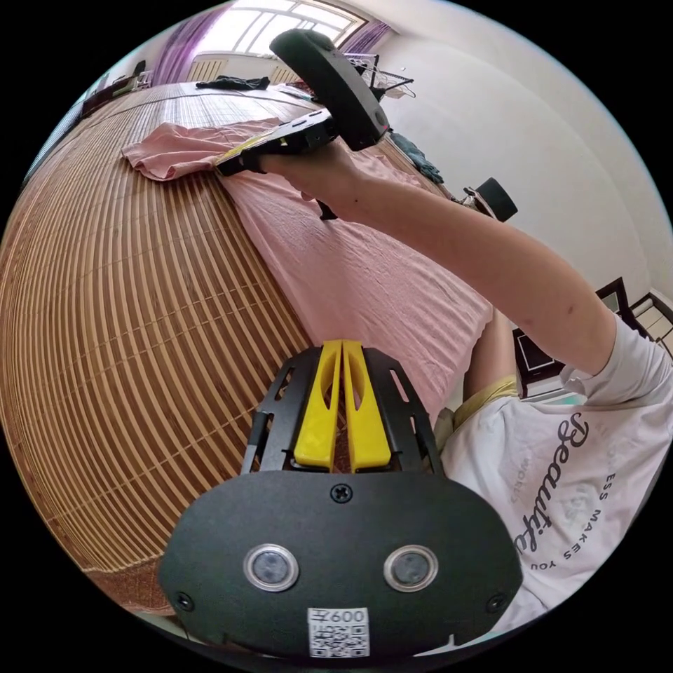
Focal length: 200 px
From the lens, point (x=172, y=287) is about 6.8 in away.
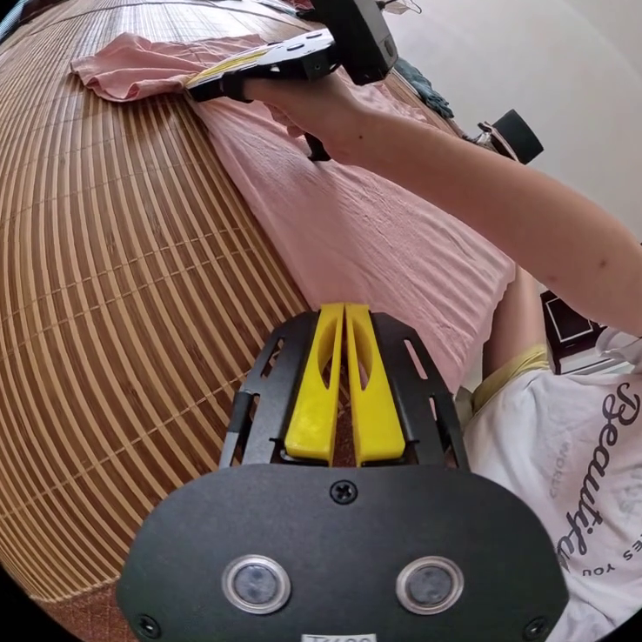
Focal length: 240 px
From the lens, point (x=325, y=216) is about 11.3 in away.
